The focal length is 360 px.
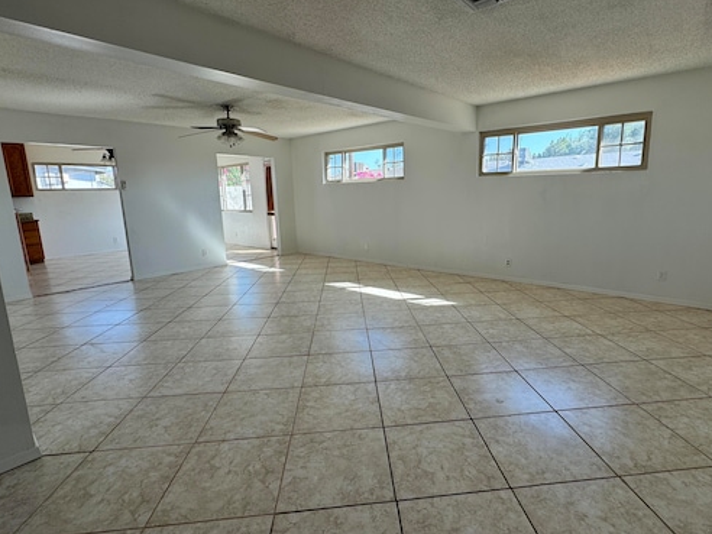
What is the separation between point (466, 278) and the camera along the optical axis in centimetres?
538

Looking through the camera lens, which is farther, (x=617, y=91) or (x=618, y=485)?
(x=617, y=91)

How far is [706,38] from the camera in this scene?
2.59m

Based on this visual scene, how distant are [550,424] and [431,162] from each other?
14.6ft

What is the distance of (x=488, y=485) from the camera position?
161cm

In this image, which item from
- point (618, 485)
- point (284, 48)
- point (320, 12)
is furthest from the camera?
point (284, 48)

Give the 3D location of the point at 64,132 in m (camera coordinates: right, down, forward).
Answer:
(-3.98, -1.86, 5.26)

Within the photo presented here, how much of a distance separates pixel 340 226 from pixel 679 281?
528cm

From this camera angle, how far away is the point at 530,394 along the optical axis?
2.29 meters

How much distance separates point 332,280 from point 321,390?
10.5 ft

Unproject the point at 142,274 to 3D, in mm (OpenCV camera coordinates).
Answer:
(-3416, 105, 6137)

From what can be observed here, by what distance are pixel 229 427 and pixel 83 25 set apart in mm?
2302

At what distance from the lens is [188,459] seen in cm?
193

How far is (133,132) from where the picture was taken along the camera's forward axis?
5.81 meters

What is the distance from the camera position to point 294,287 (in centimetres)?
530

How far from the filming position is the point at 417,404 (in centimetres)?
226

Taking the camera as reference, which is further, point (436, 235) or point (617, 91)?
point (436, 235)

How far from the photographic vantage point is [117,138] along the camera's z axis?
18.6ft

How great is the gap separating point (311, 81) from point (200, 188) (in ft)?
14.2

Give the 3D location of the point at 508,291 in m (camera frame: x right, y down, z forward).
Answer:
(2.02, 0.32, 4.59)

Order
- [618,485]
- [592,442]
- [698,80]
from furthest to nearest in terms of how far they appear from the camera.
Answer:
[698,80] → [592,442] → [618,485]

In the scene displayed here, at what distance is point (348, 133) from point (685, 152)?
194 inches

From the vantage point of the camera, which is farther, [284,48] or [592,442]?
[284,48]
